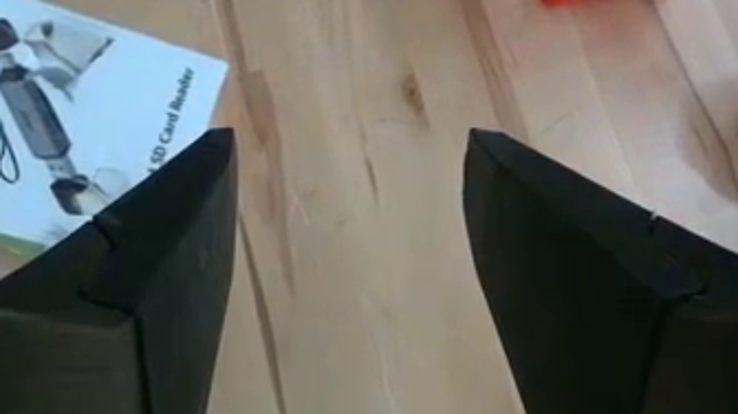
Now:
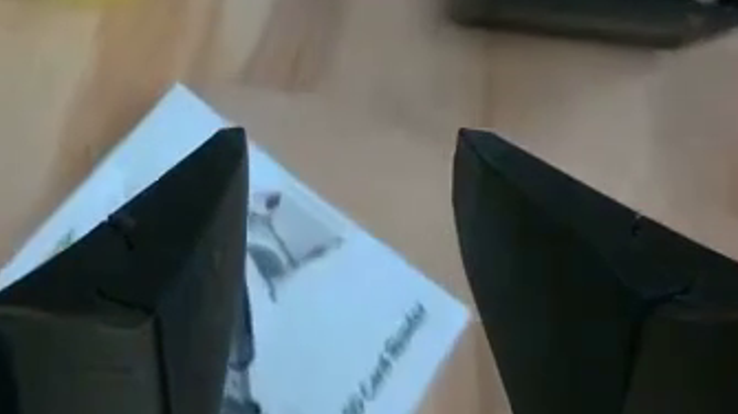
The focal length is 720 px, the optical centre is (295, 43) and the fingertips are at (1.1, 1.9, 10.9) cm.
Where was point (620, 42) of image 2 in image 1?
out of view
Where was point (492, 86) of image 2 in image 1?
out of view
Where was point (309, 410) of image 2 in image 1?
[124, 167]
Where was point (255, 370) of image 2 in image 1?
[72, 152]
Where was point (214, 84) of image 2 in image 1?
out of view
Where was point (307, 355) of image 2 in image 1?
[109, 129]
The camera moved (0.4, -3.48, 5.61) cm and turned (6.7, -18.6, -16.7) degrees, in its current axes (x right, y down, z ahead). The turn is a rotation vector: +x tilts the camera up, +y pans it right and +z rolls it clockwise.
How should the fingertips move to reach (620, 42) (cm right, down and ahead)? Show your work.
Match in image 1: out of view, so can't triangulate
Depth ~ 26.3 cm
Right of the camera = (x - centre x) * depth / focal length = (620 - 295) * 26.3 / 720 = 11.9 cm
Down from the camera = (y - centre y) * depth / focal length = (42 - 43) * 26.3 / 720 = 0.0 cm
From the fingertips = (right, down, depth) - fingertips = (11.9, 0.0, 26.3) - (1.1, 1.9, 10.9) = (10.8, -1.9, 15.4) cm
Between the fingers? no
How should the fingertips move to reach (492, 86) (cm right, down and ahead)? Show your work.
Match in image 1: out of view, so can't triangulate
Depth ~ 25.6 cm
Right of the camera = (x - centre x) * depth / focal length = (492 - 295) * 25.6 / 720 = 7.0 cm
Down from the camera = (y - centre y) * depth / focal length = (86 - 43) * 25.6 / 720 = 1.5 cm
From the fingertips = (right, down, depth) - fingertips = (7.0, 1.5, 25.6) - (1.1, 1.9, 10.9) = (5.9, -0.4, 14.7) cm
Between the fingers? no
